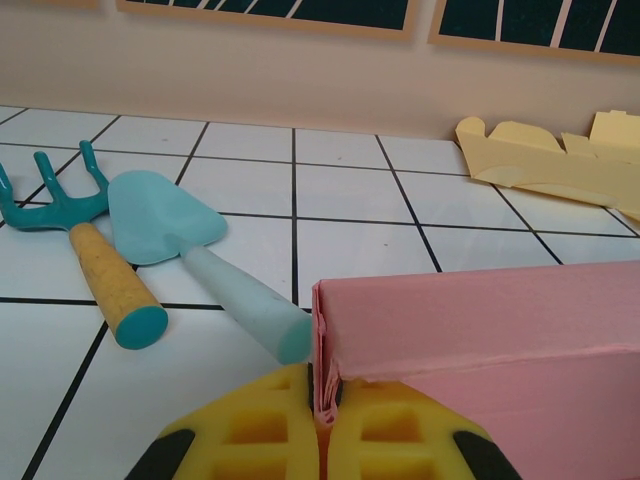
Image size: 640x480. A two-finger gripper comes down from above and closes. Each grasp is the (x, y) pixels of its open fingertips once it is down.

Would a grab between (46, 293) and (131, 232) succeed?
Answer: No

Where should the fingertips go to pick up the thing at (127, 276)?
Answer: [[66, 299], [149, 268]]

